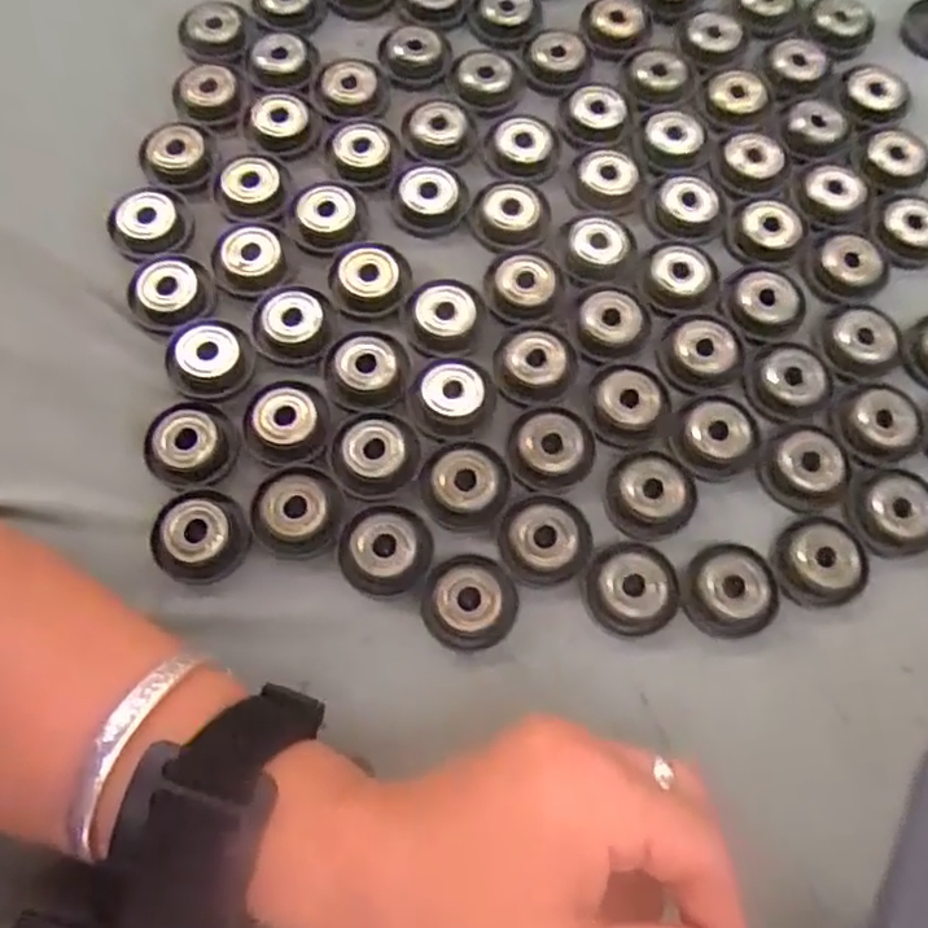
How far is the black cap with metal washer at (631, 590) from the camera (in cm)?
27.6
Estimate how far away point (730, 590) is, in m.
0.27
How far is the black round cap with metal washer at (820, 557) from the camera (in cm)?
27.9
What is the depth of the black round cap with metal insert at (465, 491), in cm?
29.0
